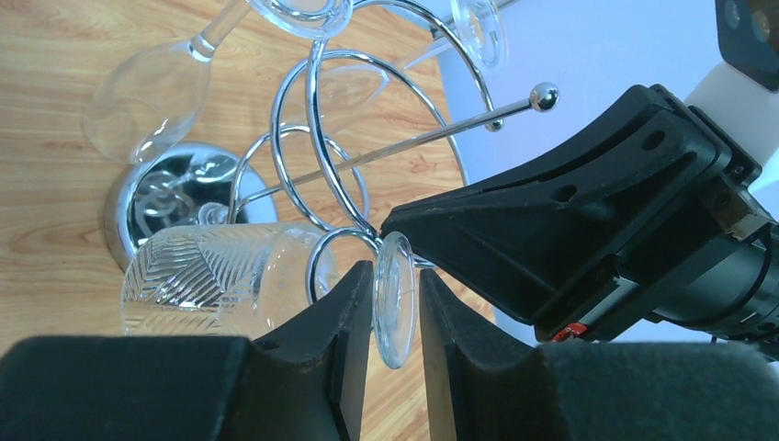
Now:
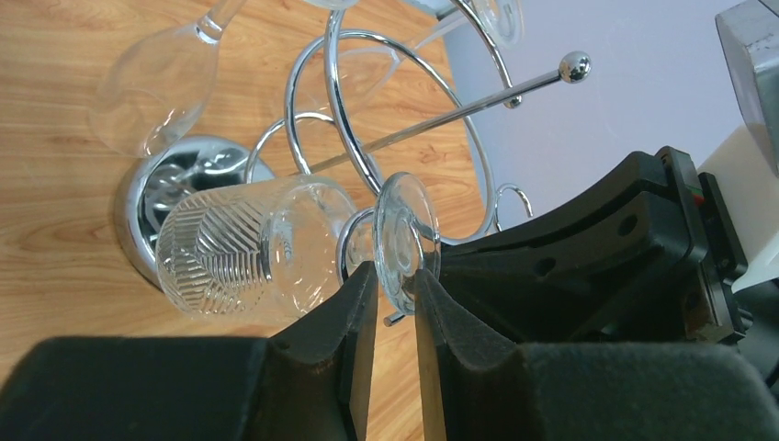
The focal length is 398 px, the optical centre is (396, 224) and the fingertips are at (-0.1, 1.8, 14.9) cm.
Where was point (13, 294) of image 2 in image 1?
[3, 295]
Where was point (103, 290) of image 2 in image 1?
[92, 292]
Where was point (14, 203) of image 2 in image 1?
[6, 206]
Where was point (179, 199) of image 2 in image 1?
[169, 205]
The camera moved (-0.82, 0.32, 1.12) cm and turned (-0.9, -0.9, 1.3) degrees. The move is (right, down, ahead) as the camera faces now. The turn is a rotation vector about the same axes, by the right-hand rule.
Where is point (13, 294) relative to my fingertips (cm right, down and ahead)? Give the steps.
In image 1: (3, 295)
Lens distortion: small
With the camera's turn undone = (3, 295) rotated by (0.9, 0.9, -1.3) degrees = (18, 296)
Disparity in x = 18 − 13 = 5 px, too small to triangulate
Depth by eye ≈ 24.1 cm
Right of the camera ≈ -23.5 cm
Down from the camera ≈ 4.3 cm
Offset = (right, down, depth) − fingertips = (-23.5, 4.3, 24.1) − (-0.1, 1.8, 14.9) = (-23.4, 2.5, 9.2) cm
Between the fingers? no
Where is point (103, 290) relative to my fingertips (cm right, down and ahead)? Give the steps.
In image 1: (92, 292)
Lens distortion: small
With the camera's turn undone = (92, 292) rotated by (0.9, 0.9, -1.3) degrees = (104, 292)
Disparity in y = 292 − 290 = 2 px, too small to triangulate
Depth by eye ≈ 27.6 cm
Right of the camera ≈ -20.6 cm
Down from the camera ≈ 4.7 cm
Offset = (right, down, depth) − fingertips = (-20.6, 4.7, 27.6) − (-0.1, 1.8, 14.9) = (-20.5, 2.9, 12.7) cm
Between the fingers? no
